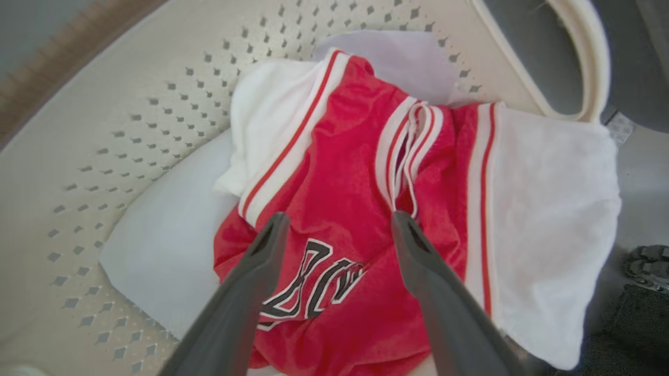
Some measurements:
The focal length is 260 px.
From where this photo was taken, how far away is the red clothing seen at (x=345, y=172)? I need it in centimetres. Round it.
Around 15cm.
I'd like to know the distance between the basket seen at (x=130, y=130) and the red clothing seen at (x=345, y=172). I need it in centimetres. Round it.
Around 13cm.
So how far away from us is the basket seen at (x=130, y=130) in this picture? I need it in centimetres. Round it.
Around 15cm.
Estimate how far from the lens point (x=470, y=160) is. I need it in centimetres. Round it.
Around 16cm.
